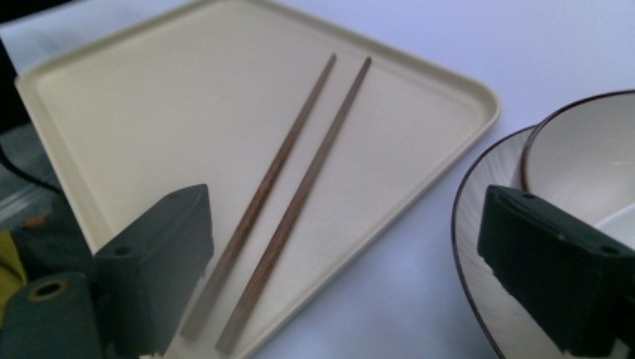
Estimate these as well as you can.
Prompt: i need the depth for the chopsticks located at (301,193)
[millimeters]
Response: It's roughly 204 millimetres from the lens.

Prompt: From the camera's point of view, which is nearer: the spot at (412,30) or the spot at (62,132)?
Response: The spot at (62,132) is nearer.

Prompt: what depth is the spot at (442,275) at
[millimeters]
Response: 163 millimetres, roughly.

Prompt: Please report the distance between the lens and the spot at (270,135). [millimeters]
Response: That's 244 millimetres.

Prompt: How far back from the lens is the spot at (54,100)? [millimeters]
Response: 312 millimetres, roughly.

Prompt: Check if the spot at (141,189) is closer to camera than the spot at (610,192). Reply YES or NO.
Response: NO

